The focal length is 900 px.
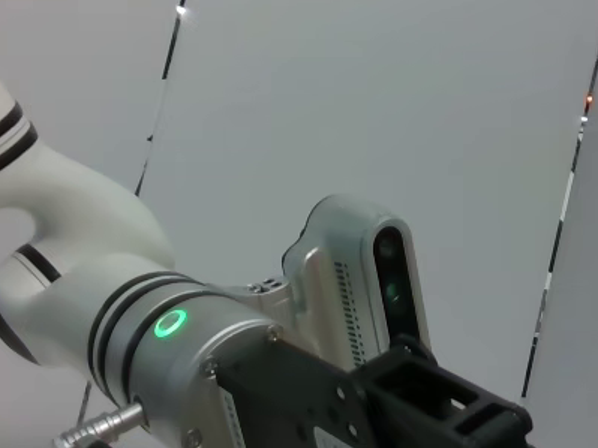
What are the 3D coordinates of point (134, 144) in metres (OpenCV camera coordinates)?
(-0.140, -0.068, 0.793)

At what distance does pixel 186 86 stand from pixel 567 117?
0.37m

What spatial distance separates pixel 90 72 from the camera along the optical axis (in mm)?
781

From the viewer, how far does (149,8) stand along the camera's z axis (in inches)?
31.03

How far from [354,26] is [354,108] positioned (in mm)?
75

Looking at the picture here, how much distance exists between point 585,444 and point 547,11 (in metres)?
0.41

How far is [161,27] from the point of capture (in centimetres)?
79.1

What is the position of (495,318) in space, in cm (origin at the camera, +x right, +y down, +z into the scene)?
(19.1, 9.3, 87.6)

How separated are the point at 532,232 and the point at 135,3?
428 millimetres

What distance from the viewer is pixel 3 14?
0.76 m

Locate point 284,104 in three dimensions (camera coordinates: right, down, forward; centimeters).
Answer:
(-1.4, -10.8, 81.9)

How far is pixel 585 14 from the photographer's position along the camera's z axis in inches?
34.69

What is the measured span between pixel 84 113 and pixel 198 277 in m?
0.17

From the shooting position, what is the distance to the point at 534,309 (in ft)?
2.90

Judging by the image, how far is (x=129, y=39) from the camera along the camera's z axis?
0.79 metres

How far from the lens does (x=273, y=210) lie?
822 mm

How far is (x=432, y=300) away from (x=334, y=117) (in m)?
0.20

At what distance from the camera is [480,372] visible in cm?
87.6
